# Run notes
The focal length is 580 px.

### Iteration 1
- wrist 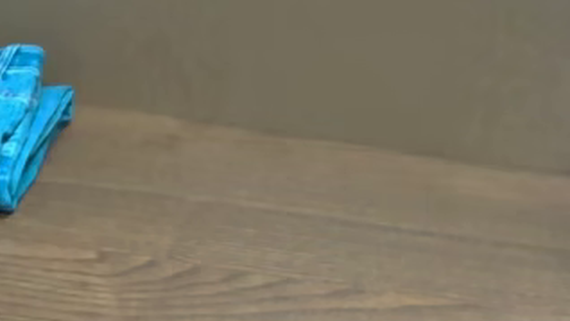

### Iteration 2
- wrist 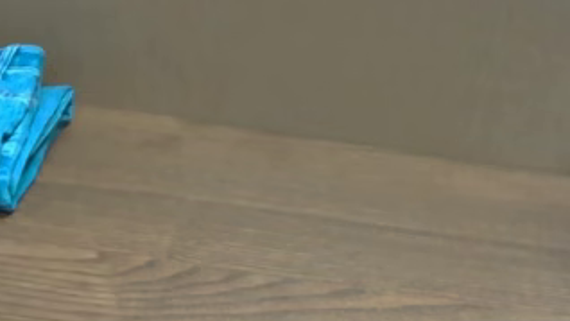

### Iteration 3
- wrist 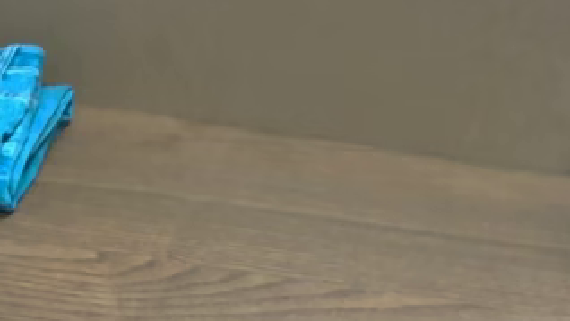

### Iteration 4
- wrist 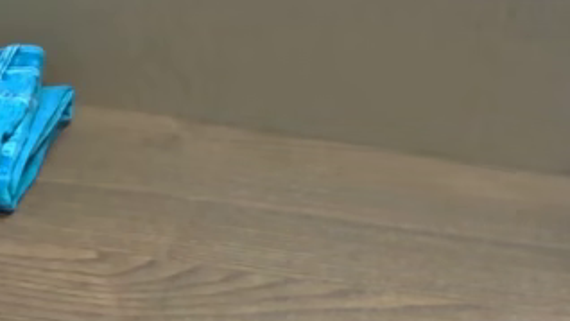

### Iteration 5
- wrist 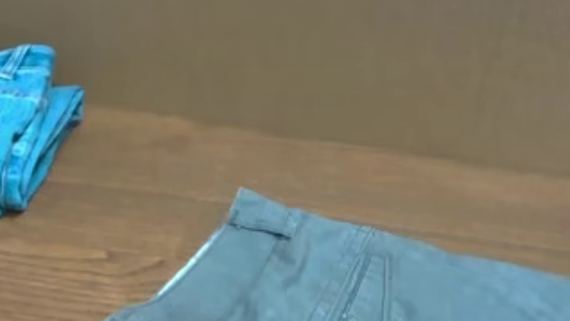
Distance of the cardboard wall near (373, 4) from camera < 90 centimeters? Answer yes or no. yes
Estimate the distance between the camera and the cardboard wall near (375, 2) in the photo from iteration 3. 56.8 centimeters
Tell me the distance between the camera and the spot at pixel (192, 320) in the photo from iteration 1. 34.7 centimeters
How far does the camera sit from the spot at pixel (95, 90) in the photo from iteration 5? 60.1 centimeters
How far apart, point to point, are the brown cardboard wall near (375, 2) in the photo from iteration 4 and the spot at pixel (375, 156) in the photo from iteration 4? 15.3 centimeters
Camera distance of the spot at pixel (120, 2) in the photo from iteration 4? 55.7 centimeters
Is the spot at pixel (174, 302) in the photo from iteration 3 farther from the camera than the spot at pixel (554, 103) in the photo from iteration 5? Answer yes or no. no
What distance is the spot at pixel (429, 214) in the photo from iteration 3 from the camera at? 52.8 centimeters
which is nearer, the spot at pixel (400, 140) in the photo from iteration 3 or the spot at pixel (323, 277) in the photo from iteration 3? the spot at pixel (323, 277) in the photo from iteration 3
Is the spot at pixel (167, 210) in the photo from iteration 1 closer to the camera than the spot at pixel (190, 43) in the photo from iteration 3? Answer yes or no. yes
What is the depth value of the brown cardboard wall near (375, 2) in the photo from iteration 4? 56.8 centimeters
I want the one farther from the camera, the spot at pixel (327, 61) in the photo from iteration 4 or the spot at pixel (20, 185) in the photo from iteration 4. the spot at pixel (327, 61) in the photo from iteration 4
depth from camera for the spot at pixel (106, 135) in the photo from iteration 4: 54.6 centimeters
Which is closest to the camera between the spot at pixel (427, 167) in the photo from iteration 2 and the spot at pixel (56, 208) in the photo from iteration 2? the spot at pixel (56, 208) in the photo from iteration 2
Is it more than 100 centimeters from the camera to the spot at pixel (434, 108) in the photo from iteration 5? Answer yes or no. no
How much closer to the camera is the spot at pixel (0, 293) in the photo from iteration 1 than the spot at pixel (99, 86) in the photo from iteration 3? 26.4 centimeters
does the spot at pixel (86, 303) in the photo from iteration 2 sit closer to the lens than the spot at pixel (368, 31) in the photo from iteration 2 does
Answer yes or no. yes
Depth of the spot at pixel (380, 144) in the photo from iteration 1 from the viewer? 63.9 centimeters
